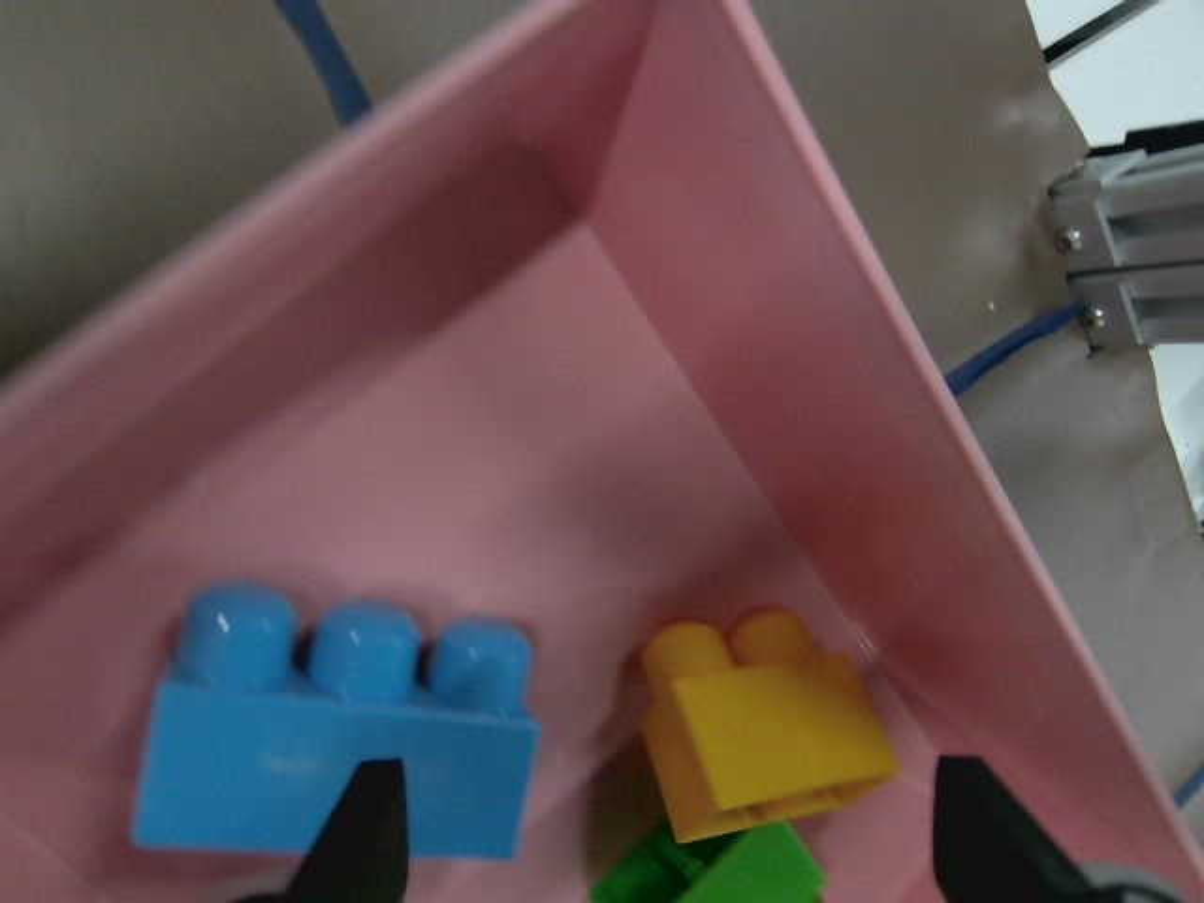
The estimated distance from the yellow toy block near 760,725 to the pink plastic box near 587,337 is 13.0 cm.
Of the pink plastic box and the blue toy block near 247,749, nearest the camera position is the blue toy block.
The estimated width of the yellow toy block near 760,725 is 7.2 cm.
